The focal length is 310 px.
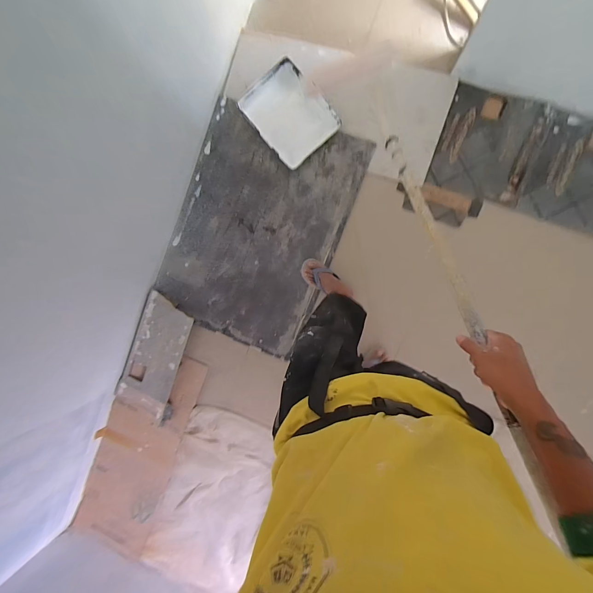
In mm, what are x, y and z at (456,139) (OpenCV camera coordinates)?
(656, -647, 1259)

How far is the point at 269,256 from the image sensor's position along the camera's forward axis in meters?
1.364

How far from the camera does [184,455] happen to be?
1.489 metres

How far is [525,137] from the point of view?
47.59 inches

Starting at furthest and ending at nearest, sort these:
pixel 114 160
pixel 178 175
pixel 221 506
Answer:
pixel 221 506 → pixel 178 175 → pixel 114 160

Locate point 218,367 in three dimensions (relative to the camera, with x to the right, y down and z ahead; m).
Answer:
(-0.360, 0.330, 1.419)

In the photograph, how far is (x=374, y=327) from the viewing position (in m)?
1.313

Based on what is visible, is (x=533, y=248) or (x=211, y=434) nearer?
(x=533, y=248)

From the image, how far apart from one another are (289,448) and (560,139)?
1536 mm

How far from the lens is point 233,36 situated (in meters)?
1.330

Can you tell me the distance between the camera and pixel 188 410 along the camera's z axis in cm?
143.8

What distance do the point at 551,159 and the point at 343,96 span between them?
2.803ft

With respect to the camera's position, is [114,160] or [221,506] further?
[221,506]

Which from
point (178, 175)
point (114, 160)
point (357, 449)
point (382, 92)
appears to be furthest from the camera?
point (178, 175)

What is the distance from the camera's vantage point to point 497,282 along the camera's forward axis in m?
1.308

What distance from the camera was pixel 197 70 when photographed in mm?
1264

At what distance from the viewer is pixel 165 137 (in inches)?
49.18

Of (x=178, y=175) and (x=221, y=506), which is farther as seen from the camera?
(x=221, y=506)

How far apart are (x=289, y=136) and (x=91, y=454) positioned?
1.845 metres

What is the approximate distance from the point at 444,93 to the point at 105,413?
2.122 metres

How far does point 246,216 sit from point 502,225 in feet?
3.529

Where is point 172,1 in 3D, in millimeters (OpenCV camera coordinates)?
(-432, -1031, 1070)

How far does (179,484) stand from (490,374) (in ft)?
5.235
